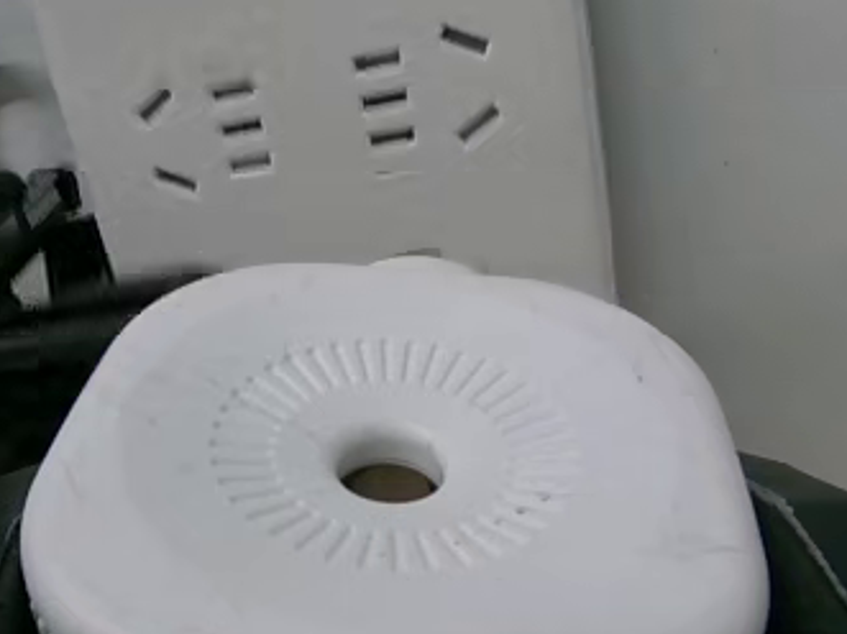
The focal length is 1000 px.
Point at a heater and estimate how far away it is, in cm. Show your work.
Position in the image: (390, 533)
Edges: (37, 623), (763, 623)
Span in the image = 763 − 37 = 726 px
Actual span ≈ 4.9 cm
Distance from the camera = focal length × actual span / span in the image = 1000 × 4.9 / 726 = 6.7 cm
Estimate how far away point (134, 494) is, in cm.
7.4
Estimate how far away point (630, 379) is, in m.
0.086
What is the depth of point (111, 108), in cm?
17.5
